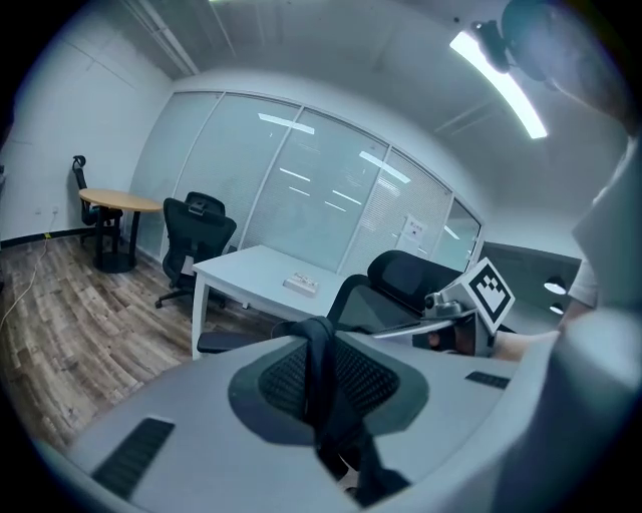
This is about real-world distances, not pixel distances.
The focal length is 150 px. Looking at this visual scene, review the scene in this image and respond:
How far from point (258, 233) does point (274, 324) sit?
97.6cm

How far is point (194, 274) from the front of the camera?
92.3 cm

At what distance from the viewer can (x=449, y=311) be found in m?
0.136

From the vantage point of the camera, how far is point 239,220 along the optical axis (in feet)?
4.748

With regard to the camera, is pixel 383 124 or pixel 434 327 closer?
pixel 434 327

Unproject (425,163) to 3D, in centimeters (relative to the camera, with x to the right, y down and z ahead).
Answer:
(131.1, -118.9, 149.2)

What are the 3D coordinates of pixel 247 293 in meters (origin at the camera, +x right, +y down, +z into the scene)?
(-0.313, 0.149, 0.591)

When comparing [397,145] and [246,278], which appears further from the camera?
[397,145]

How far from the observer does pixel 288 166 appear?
1.385 meters

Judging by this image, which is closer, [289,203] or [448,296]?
[448,296]

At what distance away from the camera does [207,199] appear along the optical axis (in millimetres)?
815

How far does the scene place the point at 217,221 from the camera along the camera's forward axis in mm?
866

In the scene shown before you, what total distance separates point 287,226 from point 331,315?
1154 mm

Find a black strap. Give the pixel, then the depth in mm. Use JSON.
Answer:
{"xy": [319, 345], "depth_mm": 98}

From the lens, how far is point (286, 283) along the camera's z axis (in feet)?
2.526

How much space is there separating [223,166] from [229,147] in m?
0.229

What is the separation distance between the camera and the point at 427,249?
66.82 inches

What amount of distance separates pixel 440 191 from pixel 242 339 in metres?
2.425
